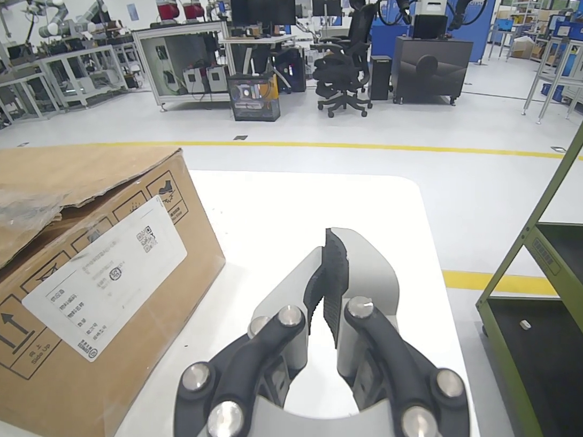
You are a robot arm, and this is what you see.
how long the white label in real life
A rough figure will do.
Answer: 126 mm
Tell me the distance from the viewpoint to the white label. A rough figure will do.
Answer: 190 mm
